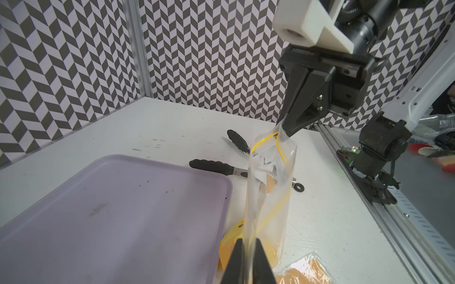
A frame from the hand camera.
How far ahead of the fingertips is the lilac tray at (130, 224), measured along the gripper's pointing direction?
10.5 centimeters
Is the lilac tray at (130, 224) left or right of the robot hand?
left
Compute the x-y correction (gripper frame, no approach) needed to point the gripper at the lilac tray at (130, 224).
left by 16.5 centimeters / down by 11.3 centimeters
